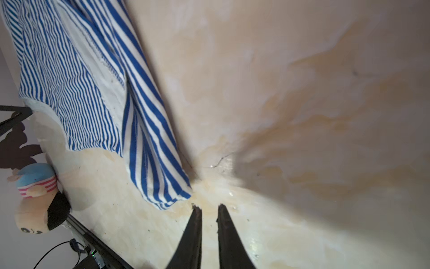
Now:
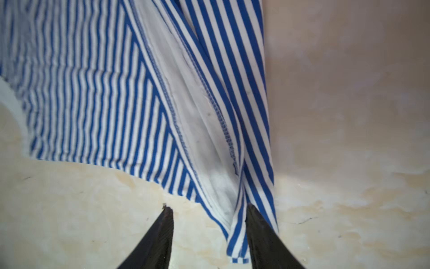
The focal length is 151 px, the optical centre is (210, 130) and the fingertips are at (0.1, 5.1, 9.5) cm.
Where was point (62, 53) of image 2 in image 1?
[57, 76]
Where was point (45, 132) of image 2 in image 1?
[71, 132]
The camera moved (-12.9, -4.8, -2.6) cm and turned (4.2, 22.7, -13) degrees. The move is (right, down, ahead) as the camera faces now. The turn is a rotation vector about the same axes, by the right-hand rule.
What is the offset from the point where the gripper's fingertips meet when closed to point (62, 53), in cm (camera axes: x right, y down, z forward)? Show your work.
In image 1: (57, 76)
Lens distortion: small
Without the rotation = (57, 76) rotated by (-4.2, -22.7, 13) degrees = (-108, -15)
Parallax in x = -108 - 62 = -170 px
Pixels from centre = -108 - 210 = -318 px
Depth = (focal length * move right - pixels from centre * move ahead) / parallax = (151 * (-12.9) - (-318) * (-2.6)) / (-170) = (-1947.9 - 826.8) / (-170) = -2774.7 / (-170) = 16.3 cm
Right of the camera ~ -16.0 cm
Down from the camera ~ -7.9 cm
Offset = (right, down, depth) - fingertips = (-16.0, -7.9, 16.3) - (0.1, 5.1, 9.5) = (-16.1, -13.0, 6.8) cm
Between the fingers? no
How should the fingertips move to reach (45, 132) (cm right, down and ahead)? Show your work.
In image 1: (71, 132)
Lens distortion: small
Without the rotation = (71, 132) rotated by (-4.2, -22.7, 13) degrees = (-111, 84)
Parallax in x = -111 - 45 = -156 px
Pixels from centre = -111 - 210 = -321 px
Depth = (focal length * move right - pixels from centre * move ahead) / parallax = (151 * (-12.9) - (-321) * (-2.6)) / (-156) = (-1947.9 - 834.6) / (-156) = -2782.5 / (-156) = 17.8 cm
Right of the camera ~ -19.6 cm
Down from the camera ~ 0.3 cm
Offset = (right, down, depth) - fingertips = (-19.6, 0.3, 17.8) - (0.1, 5.1, 9.5) = (-19.7, -4.8, 8.3) cm
Between the fingers? no
